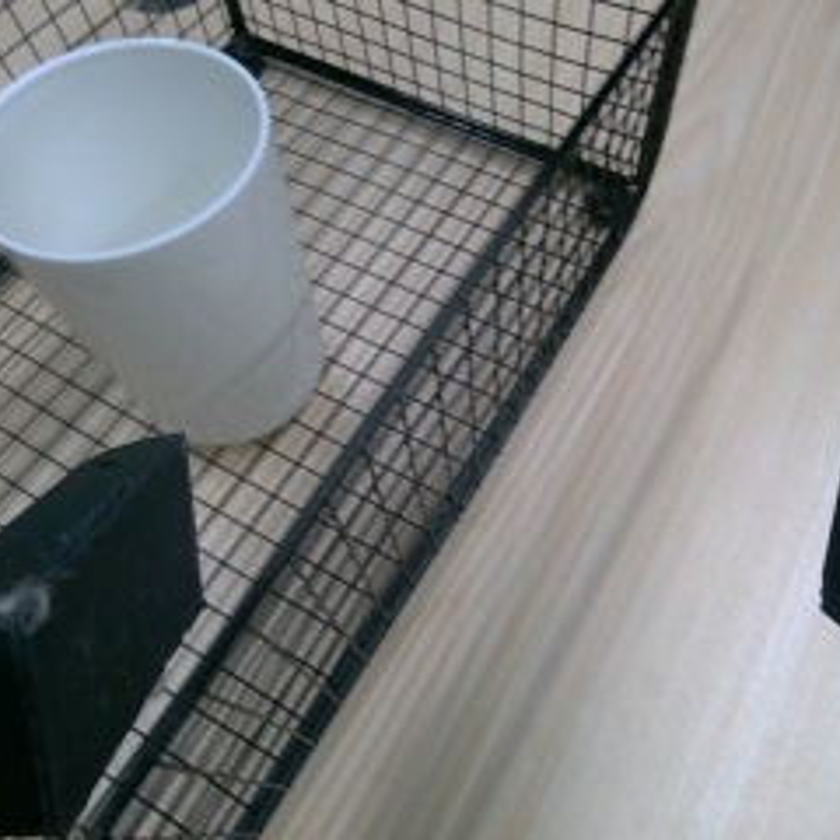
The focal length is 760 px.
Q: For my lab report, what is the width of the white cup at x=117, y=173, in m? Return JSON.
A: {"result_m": 0.064}
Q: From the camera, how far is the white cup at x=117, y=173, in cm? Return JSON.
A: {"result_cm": 21.8}
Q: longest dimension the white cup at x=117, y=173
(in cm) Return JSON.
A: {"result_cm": 11.3}
